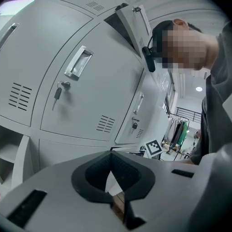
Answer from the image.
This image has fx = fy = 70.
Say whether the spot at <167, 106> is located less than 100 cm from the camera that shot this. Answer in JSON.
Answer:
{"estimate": false}
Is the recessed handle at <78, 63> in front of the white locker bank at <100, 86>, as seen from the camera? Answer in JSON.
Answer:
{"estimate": true}
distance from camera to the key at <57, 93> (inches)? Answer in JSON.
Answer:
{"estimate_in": 4.5}
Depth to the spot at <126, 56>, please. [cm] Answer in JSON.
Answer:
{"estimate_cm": 23.6}
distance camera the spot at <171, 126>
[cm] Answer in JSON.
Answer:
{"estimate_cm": 159.0}
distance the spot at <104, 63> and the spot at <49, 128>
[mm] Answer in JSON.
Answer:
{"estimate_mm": 269}
